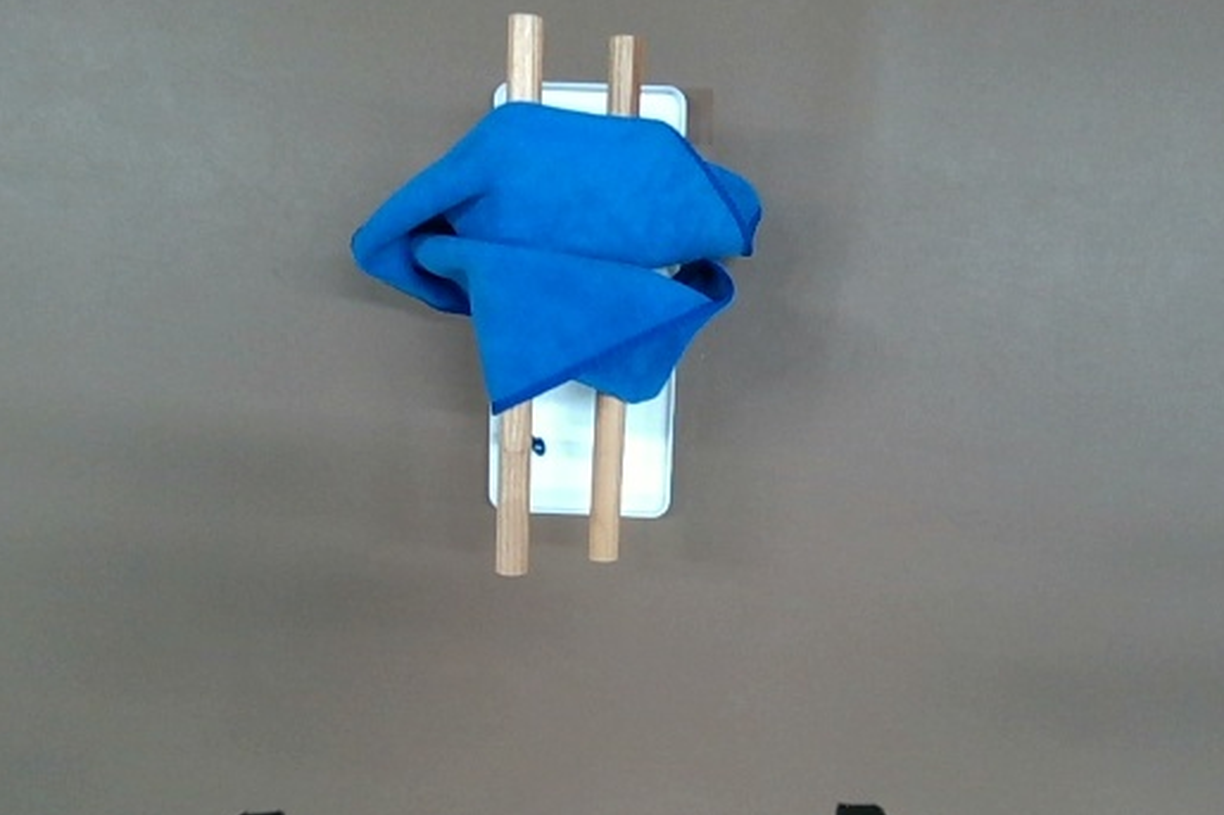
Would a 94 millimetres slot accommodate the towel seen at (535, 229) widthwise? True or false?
false

